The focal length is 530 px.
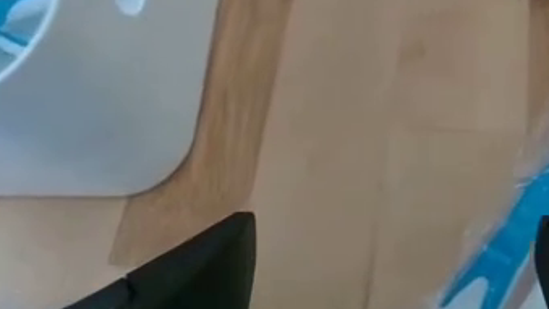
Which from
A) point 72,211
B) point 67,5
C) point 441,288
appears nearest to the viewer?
point 67,5

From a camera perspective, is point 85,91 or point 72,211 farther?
point 72,211

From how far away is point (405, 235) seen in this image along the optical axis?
0.514 feet

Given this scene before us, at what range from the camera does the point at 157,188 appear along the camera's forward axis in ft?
0.624

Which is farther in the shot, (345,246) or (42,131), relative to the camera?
(345,246)

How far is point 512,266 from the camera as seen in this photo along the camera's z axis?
0.126 meters

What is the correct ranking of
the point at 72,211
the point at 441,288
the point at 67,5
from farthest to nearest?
the point at 72,211, the point at 441,288, the point at 67,5

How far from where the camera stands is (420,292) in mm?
149

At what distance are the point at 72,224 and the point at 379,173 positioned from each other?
0.359ft

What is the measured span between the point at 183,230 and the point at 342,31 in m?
0.090

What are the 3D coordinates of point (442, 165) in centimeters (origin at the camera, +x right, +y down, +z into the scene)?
(5.3, 0.4, 16.1)

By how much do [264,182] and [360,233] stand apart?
1.47 inches

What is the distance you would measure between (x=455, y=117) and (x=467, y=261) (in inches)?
1.84

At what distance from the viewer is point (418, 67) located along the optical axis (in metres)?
0.176

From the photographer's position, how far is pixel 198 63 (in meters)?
0.193

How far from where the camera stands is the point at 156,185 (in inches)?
7.51

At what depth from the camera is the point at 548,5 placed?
0.169 metres

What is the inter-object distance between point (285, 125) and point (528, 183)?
0.082 metres

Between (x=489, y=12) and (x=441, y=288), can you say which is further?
(x=489, y=12)

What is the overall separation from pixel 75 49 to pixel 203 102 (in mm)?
72

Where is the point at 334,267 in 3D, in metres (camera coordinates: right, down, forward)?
(0.019, 0.035, 0.160)

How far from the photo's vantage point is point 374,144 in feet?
0.559

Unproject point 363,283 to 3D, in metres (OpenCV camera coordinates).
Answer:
(0.027, 0.039, 0.156)
